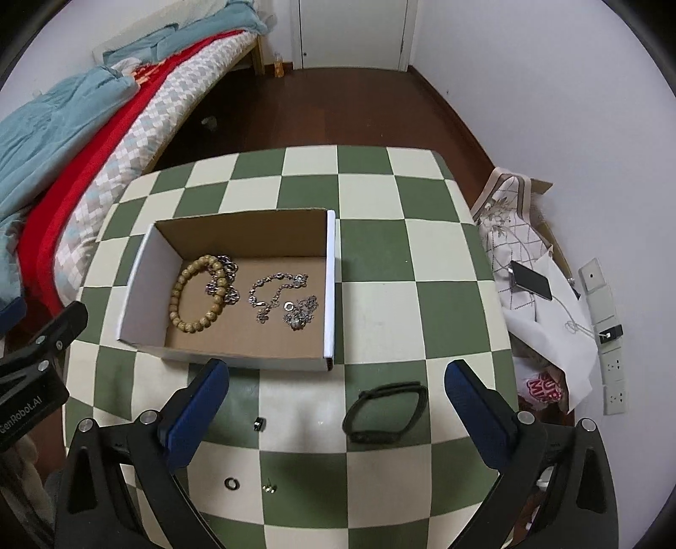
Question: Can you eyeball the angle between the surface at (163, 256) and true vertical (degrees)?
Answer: 1 degree.

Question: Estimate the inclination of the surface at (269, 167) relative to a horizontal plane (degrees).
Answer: 0 degrees.

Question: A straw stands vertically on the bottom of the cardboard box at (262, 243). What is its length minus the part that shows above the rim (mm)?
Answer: 71 mm.

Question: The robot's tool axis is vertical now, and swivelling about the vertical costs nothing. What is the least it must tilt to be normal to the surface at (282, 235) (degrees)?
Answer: 86 degrees.

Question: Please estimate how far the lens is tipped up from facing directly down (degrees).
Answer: 27 degrees.

